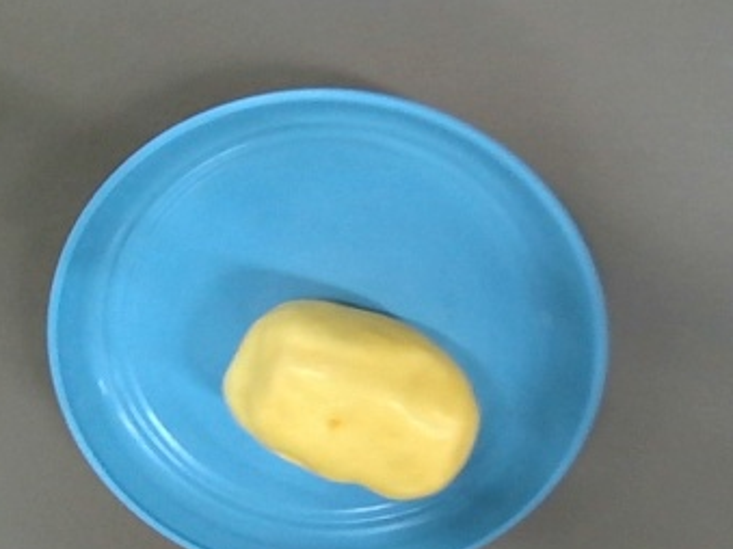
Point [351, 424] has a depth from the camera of 27 cm.
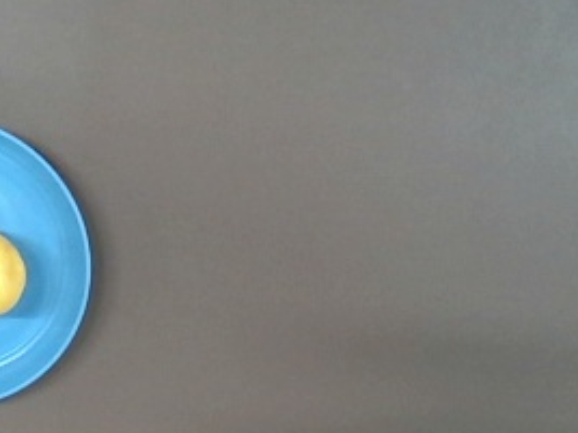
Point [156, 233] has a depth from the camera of 56 cm.
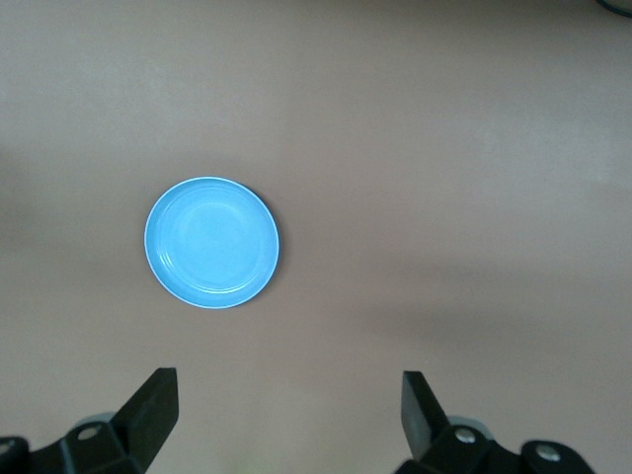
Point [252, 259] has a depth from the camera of 57 cm.
